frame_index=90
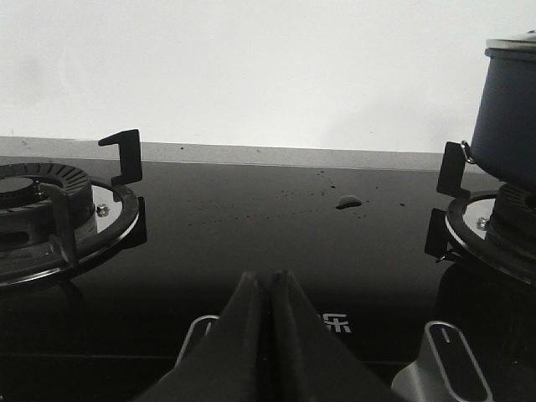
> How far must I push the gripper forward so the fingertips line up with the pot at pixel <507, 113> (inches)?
6.9 inches.
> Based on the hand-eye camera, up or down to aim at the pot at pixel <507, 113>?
Up.
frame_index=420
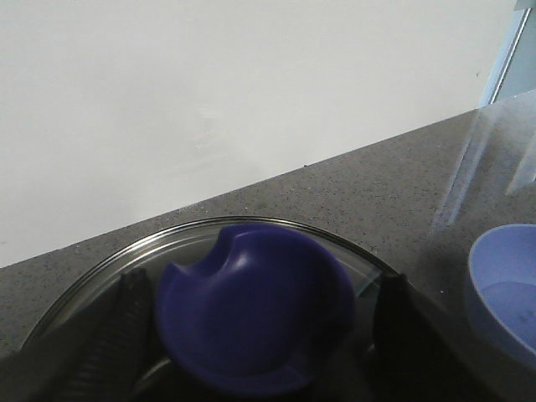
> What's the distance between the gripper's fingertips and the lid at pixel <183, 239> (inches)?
3.9 inches.
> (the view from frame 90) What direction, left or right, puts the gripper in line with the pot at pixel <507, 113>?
Right.
